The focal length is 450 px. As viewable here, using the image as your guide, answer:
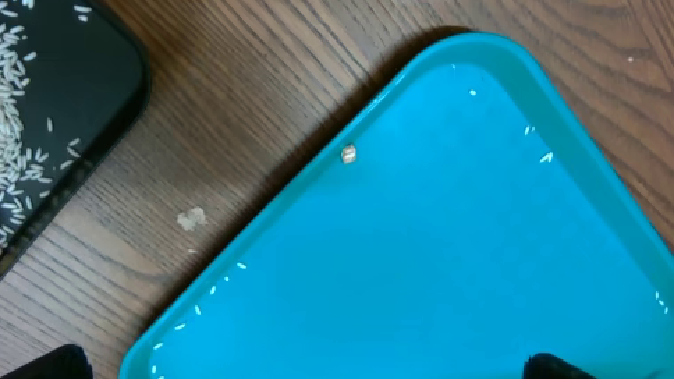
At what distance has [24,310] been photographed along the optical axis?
236 mm

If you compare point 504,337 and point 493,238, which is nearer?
point 493,238

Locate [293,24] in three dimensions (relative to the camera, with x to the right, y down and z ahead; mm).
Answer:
(-22, -80, 221)

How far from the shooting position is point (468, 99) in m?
0.251

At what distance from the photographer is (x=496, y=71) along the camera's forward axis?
245mm

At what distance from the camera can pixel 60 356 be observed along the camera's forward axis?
0.265 feet

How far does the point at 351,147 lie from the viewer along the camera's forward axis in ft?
0.794

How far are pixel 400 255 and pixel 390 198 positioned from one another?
38 mm

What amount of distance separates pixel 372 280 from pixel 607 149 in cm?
16.4

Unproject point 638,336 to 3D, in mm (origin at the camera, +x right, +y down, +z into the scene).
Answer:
(224, 110, 345)

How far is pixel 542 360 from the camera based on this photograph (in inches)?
3.57

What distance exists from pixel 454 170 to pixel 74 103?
0.201m

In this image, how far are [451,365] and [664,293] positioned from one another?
162mm

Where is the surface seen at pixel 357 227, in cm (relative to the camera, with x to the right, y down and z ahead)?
(1.1, 2.2, 26.2)

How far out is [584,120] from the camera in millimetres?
275

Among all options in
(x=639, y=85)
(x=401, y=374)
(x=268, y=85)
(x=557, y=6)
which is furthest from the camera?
(x=401, y=374)

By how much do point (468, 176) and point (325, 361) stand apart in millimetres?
147

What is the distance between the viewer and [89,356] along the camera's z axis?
0.254 m

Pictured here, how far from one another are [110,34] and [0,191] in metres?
0.095

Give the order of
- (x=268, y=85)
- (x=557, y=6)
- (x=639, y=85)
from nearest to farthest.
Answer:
(x=268, y=85)
(x=557, y=6)
(x=639, y=85)

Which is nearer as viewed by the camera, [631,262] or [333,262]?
[333,262]

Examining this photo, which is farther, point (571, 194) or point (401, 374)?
point (401, 374)

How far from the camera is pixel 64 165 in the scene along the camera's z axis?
21.4cm
